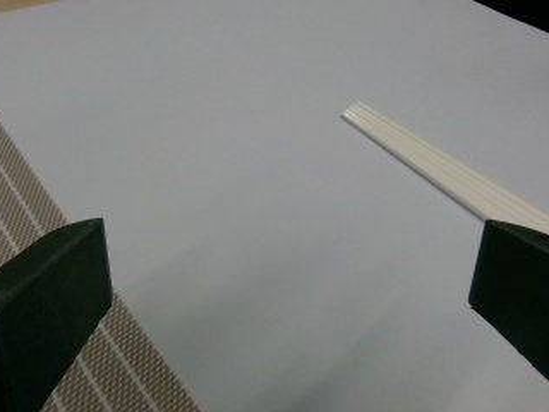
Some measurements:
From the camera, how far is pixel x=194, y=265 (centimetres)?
~17.7 centimetres
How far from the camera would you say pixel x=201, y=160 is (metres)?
~0.221 metres
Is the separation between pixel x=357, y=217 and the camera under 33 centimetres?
yes
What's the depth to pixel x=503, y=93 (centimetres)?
~31.5 centimetres
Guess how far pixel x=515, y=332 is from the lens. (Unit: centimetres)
~7.8 centimetres
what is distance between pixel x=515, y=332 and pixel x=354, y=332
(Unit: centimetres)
~9.6 centimetres
